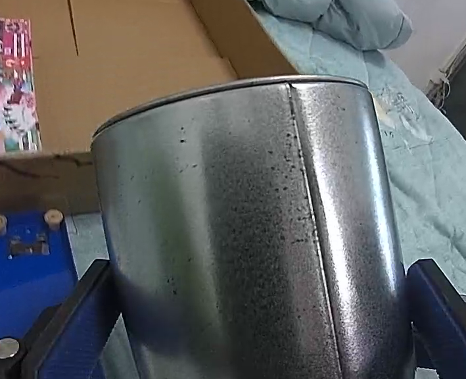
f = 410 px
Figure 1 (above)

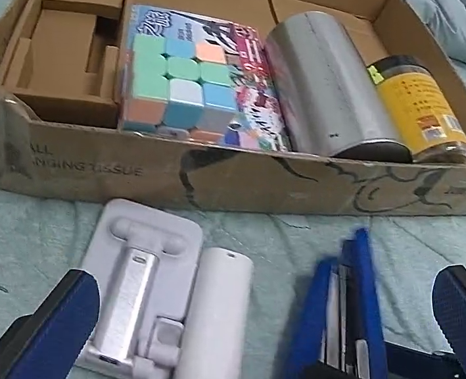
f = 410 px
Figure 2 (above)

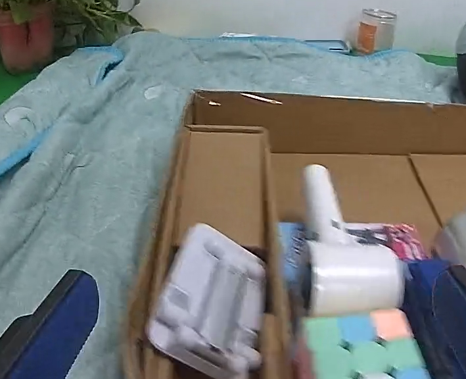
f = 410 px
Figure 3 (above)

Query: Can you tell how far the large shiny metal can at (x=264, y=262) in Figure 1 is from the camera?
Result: Along the camera's viewing axis, the large shiny metal can at (x=264, y=262) in Figure 1 is 0.090 m out.
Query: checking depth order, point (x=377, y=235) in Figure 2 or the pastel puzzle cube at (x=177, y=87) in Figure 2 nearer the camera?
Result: When point (x=377, y=235) in Figure 2 and the pastel puzzle cube at (x=177, y=87) in Figure 2 are compared by distance to the camera, the closer is the pastel puzzle cube at (x=177, y=87) in Figure 2.
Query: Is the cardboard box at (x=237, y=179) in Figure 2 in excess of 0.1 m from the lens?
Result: Yes.
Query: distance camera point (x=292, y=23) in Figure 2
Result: Along the camera's viewing axis, point (x=292, y=23) in Figure 2 is 0.339 m out.
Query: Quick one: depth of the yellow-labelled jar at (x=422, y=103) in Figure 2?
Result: The yellow-labelled jar at (x=422, y=103) in Figure 2 appears at a camera distance of 0.317 m.
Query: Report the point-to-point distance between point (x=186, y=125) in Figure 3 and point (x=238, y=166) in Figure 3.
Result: Straight-line distance, point (x=186, y=125) in Figure 3 to point (x=238, y=166) in Figure 3: 0.081 m.
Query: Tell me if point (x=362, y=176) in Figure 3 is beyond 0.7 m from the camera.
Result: No.
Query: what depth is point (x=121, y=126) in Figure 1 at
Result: The camera is separated from point (x=121, y=126) in Figure 1 by 0.100 m.
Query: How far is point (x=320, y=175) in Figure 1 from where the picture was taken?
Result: The image puts point (x=320, y=175) in Figure 1 at a depth of 0.093 m.
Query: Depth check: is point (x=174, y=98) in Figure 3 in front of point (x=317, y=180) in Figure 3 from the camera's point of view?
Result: No.
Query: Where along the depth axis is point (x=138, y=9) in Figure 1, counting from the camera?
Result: Measured from the camera, point (x=138, y=9) in Figure 1 is 0.470 m away.
